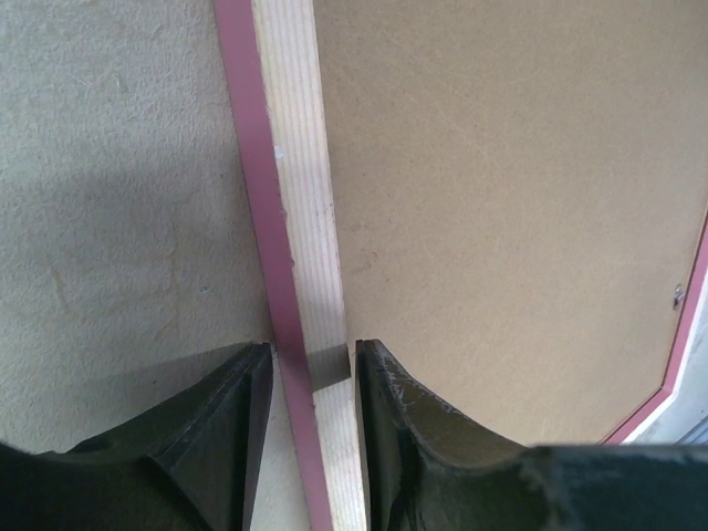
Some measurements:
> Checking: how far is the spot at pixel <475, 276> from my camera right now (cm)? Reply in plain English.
It's about 20.5 cm away.
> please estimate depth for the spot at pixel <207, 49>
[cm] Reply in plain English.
It's 11.3 cm away.
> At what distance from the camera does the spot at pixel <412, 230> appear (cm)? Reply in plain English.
Around 17.3 cm.
